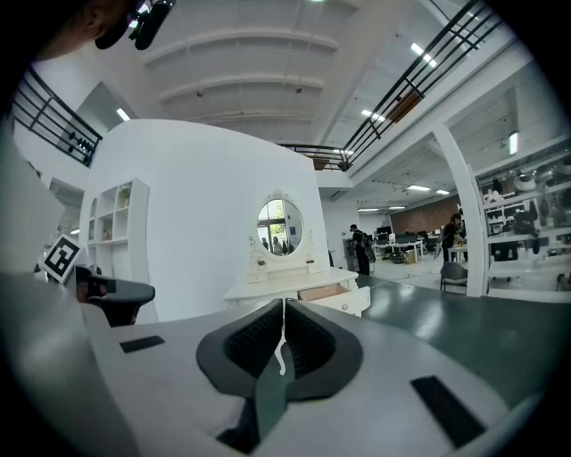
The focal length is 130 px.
By what amount is pixel (241,170) deeper than pixel (179,195)? Roughly is fine.
about 25 cm
depth from camera for pixel (286,260)
Roughly is fine.
about 121 cm
How far does pixel (285,195) lie from the point of view of this shot? Roughly is fine.
about 128 cm
Depth to pixel (234,230), please. Roughly is fine.
about 111 cm
Estimate the camera's range to pixel (212,253). Roughly is fine.
about 100 cm
Could you check if pixel (194,250) is closer to the camera than 170 cm? Reply YES or NO.
YES
